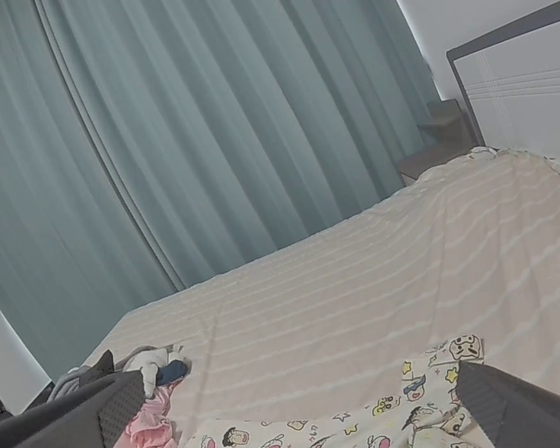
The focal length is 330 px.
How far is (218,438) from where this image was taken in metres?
0.585

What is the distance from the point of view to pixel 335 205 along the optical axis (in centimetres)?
170.8

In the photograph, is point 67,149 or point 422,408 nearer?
point 422,408

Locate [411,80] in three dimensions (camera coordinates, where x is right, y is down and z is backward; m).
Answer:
(0.679, -0.735, -1.544)

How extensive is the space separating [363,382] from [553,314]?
1.100ft

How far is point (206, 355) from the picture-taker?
911mm

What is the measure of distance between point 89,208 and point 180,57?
100.6 cm

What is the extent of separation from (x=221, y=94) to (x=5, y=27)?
1553 millimetres

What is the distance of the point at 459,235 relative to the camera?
2.322 ft

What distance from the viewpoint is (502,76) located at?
2.896 ft

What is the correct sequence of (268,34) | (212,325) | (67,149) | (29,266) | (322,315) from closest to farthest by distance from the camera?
(322,315)
(212,325)
(268,34)
(67,149)
(29,266)

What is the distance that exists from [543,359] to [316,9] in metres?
1.671

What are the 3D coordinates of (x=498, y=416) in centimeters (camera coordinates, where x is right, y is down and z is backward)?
(5.4, 4.8, -6.6)

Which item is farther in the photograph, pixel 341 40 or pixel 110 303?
pixel 110 303

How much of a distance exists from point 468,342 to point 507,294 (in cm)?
11.1

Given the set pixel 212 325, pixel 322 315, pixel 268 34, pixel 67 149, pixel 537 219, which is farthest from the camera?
pixel 67 149

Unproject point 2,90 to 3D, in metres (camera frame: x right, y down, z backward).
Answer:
(-1.766, -0.819, -1.631)

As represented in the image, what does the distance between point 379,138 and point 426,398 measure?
1.431 meters

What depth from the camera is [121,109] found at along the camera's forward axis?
163.7 cm

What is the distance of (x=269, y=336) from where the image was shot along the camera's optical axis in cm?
86.9

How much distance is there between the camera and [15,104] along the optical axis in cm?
165.2

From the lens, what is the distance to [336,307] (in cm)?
83.5
